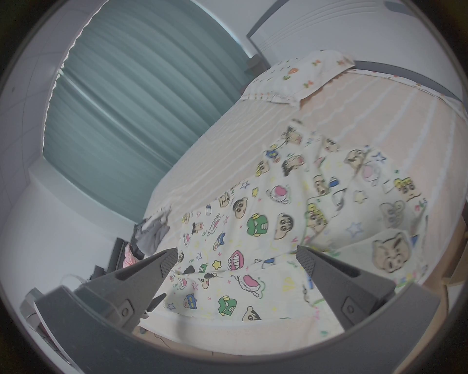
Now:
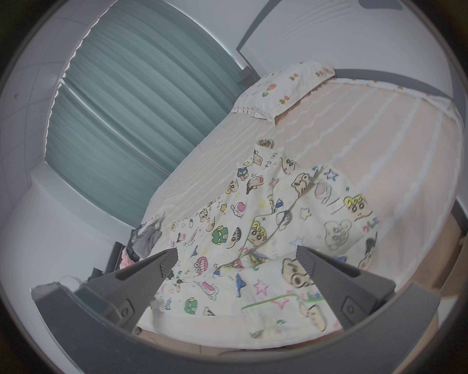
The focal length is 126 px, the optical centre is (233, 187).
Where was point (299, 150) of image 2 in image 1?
[336, 132]
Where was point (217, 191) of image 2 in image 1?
[240, 177]
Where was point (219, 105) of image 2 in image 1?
[225, 94]
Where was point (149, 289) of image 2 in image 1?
on the gripper
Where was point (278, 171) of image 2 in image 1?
[321, 150]
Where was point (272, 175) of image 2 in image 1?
[316, 153]
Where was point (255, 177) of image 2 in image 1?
[293, 156]
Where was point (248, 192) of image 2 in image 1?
[287, 173]
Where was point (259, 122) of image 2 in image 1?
[279, 106]
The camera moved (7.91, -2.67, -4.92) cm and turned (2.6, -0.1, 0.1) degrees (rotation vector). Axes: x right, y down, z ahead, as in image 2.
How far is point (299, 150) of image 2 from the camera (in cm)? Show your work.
Same point in image 1: (336, 132)
Lens distortion: too large to triangulate
Depth ~ 29.0 cm
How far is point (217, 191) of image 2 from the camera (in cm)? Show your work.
Same point in image 1: (240, 177)
Lens distortion: small
Without the rotation = (240, 177) rotated by (-2.6, 0.1, -0.1) degrees = (240, 183)
Disparity in x = 240 - 217 = 23 px
Pixels from centre = 240 - 233 = 7 px
Depth = (focal length * move right - pixels from centre * move ahead) / disparity = (126 * 7.91 - 7 * (-4.92)) / 23 = (996.66 - (-34.44)) / 23 = 1031.1 / 23 = 44.8 cm
